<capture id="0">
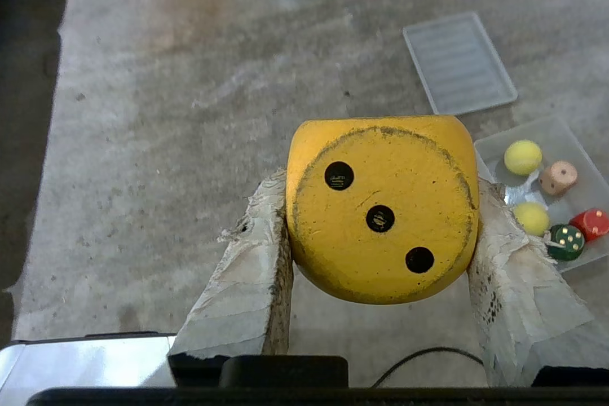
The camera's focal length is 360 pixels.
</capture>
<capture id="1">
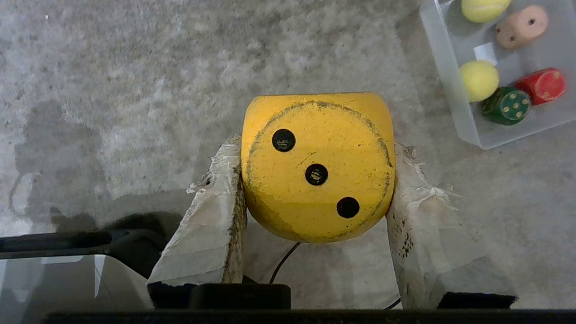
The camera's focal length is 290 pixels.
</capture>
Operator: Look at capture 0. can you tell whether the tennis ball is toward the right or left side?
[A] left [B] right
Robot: [B]
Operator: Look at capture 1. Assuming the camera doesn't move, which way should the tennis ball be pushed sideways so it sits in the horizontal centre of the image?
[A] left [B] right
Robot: [A]
